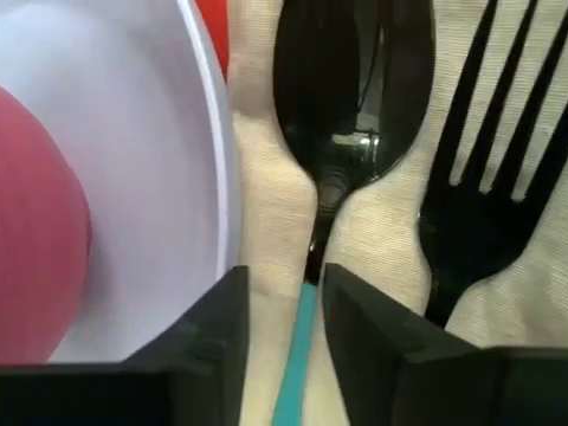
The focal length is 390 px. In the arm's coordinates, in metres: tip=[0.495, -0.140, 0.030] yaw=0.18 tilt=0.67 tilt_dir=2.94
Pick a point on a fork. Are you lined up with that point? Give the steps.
Fork: at (478, 225)
Where the gripper would land if lowered vertically: (299, 272)
Offset right in the image ≈ 0.044 m
Offset up in the image ≈ 0.017 m
Image right, in the arm's axes = (cos(yaw), sin(yaw)) = (cos(0.18), sin(0.18)) = (0.984, 0.179)
Image up, in the arm's axes = (-sin(yaw), cos(yaw)) = (-0.179, 0.984)
Move = offset right × image right + offset up × image up = 0.044 × (0.984, 0.179) + 0.017 × (-0.179, 0.984) = (0.040, 0.025) m
Target = tip + move = (0.495, -0.140) + (0.040, 0.025) = (0.535, -0.115) m
Distance to move = √(0.040² + 0.025²) = 0.047 m
Lined up (within 0.02 m)? 0.047 ≥ 0.02, so no
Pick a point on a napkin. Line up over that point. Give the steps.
Napkin: at (543, 305)
Where the gripper would land if lowered vertically: (299, 272)
Offset right in the image ≈ 0.059 m
Offset up in the image ≈ 0.000 m
Image right, in the arm's axes = (cos(yaw), sin(yaw)) = (cos(0.18), sin(0.18)) = (0.984, 0.179)
Image up, in the arm's axes = (-sin(yaw), cos(yaw)) = (-0.179, 0.984)
Move = offset right × image right + offset up × image up = 0.059 × (0.984, 0.179) + 0.000 × (-0.179, 0.984) = (0.058, 0.011) m
Target = tip + move = (0.495, -0.140) + (0.058, 0.011) = (0.553, -0.129) m
Distance to move = √(0.058² + 0.011²) = 0.059 m
Lined up before moving (within 0.02 m)? 0.059 ≥ 0.02, so no
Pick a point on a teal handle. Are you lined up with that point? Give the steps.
Teal handle: at (289, 407)
Where the gripper would land if lowered vertically: (299, 272)
Offset right in the image ≈ -0.004 m
Offset up in the image ≈ -0.046 m
Image right, in the arm's axes = (cos(yaw), sin(yaw)) = (cos(0.18), sin(0.18)) = (0.984, 0.179)
Image up, in the arm's axes = (-sin(yaw), cos(yaw)) = (-0.179, 0.984)
Move = offset right × image right + offset up × image up = -0.004 × (0.984, 0.179) + (-0.046) × (-0.179, 0.984) = (0.004, -0.046) m
Target = tip + move = (0.495, -0.140) + (0.004, -0.046) = (0.499, -0.186) m
Distance to move = √(0.004² + (-0.046)²) = 0.046 m
Lined up (within 0.02 m)? 0.046 ≥ 0.02, so no
